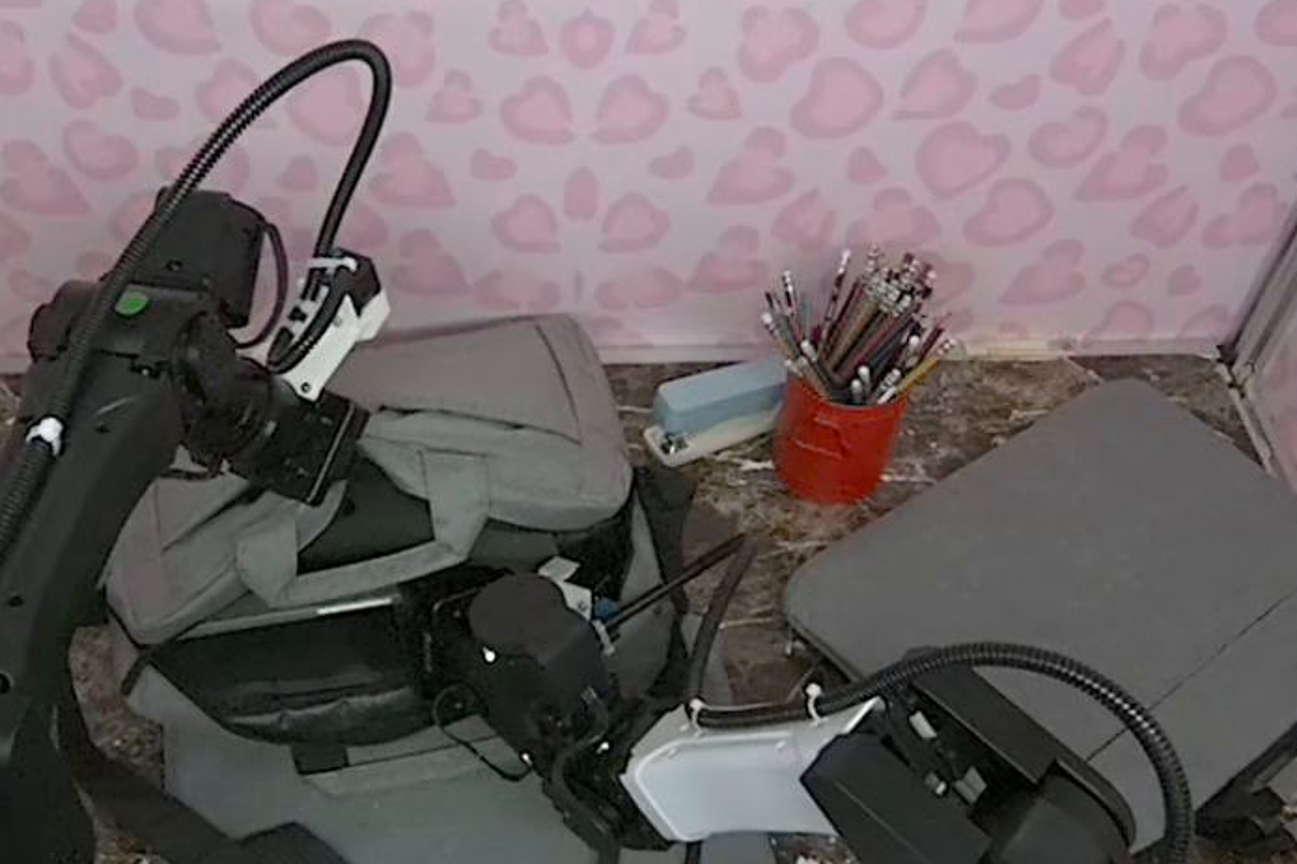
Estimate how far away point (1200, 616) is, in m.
1.015
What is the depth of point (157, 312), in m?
0.650
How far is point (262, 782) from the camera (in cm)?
94.9
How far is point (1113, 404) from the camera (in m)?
1.195
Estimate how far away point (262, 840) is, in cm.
89.6
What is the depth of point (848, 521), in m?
1.121
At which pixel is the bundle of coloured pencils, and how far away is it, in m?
(878, 333), 1.045 m
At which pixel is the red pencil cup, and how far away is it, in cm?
(827, 448), 107.4 cm
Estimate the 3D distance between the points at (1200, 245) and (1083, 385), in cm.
15.1
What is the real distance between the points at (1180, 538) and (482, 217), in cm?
60.5
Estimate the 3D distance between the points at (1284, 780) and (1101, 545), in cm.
20.2
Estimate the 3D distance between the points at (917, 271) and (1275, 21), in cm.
31.6
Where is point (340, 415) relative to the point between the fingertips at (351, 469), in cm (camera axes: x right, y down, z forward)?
0.6, -3.0, -10.6
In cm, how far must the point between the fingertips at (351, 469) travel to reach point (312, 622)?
13.4
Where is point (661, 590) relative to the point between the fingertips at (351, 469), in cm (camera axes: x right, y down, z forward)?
20.5, 8.2, 3.5
